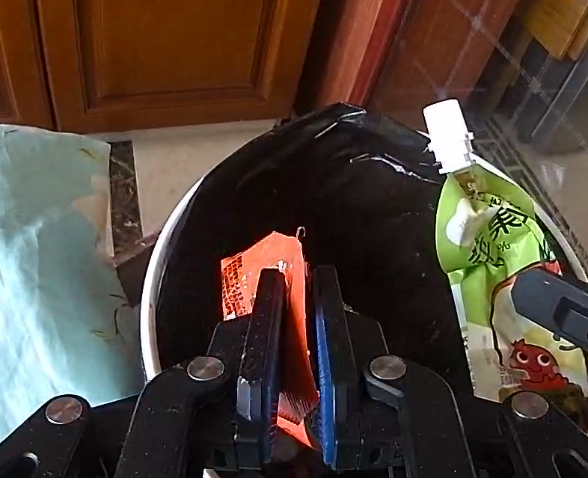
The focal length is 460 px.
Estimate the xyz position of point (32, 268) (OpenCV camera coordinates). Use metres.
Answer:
(-0.115, 0.017, 0.182)

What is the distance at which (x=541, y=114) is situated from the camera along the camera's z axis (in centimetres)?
40.8

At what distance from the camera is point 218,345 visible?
9.4 centimetres

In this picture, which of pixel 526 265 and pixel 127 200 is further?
pixel 127 200

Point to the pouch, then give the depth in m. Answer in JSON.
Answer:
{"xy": [494, 247], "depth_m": 0.155}

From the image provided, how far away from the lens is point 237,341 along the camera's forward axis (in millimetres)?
95

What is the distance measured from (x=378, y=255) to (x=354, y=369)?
191mm

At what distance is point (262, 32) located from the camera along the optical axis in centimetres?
70.8

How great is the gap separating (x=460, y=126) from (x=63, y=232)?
18.9 centimetres

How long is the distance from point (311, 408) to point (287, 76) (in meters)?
0.783

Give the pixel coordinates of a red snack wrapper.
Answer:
(251,270)

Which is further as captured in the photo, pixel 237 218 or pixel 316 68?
pixel 316 68

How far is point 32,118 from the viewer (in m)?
0.690

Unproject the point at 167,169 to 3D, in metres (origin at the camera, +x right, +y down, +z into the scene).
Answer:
(-0.231, -0.123, 0.817)

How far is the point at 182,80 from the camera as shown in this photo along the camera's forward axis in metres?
0.744

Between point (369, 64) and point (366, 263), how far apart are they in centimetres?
50.0

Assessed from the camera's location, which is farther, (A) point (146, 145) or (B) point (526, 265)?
(A) point (146, 145)

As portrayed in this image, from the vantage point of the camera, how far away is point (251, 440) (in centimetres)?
7.2

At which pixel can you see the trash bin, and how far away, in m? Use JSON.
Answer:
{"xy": [154, 270], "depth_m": 0.165}

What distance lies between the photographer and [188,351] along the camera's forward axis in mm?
163
